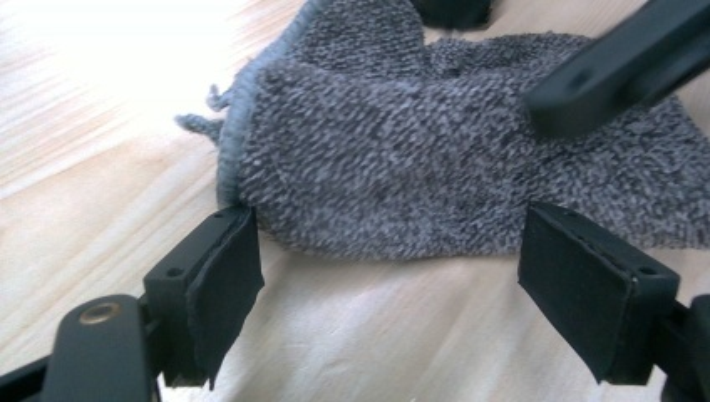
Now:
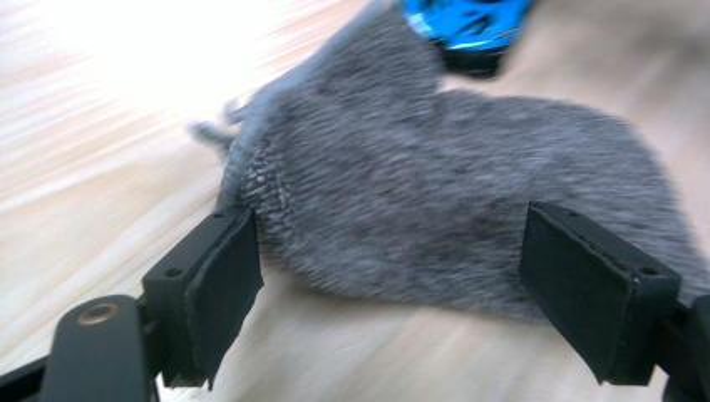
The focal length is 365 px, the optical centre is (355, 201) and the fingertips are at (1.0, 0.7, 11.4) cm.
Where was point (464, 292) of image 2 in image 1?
[490, 236]
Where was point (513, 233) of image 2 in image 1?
[532, 165]
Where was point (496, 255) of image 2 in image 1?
[514, 192]
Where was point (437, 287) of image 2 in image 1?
[462, 235]
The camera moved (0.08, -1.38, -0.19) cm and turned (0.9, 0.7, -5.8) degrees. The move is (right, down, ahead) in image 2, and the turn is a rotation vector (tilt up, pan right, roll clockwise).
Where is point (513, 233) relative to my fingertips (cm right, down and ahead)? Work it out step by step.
Match in image 1: (532, 165)
Lens distortion: small
With the camera's turn undone = (532, 165) rotated by (-0.9, -0.7, 5.8) degrees = (529, 189)
Parallax in y = 189 − 233 = -44 px
Pixels from centre = 189 − 201 = -12 px
Depth = (focal length × move down − pixels from centre × move ahead) / parallax = (365 × (-1.38) − (-12) × (-0.19)) / (-44) = (-503.7 − 2.28) / (-44) = -505.98 / (-44) = 11.5 cm
Right of the camera = (x − centre x) × depth / focal length = (513 − 355) × 11.5 / 365 = 5.0 cm
Down from the camera = (y − centre y) × depth / focal length = (233 − 201) × 11.5 / 365 = 1.0 cm
Offset = (right, down, depth) − fingertips = (5.0, 1.0, 11.5) − (1.0, 0.7, 11.4) = (4.0, 0.3, 0.1) cm
Between the fingers? maybe
